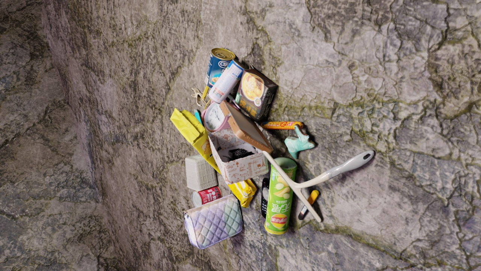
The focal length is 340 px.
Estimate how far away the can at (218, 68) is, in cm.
107.2
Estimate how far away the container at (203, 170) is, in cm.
127.3
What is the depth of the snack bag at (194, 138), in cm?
113.2
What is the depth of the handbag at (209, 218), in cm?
116.8
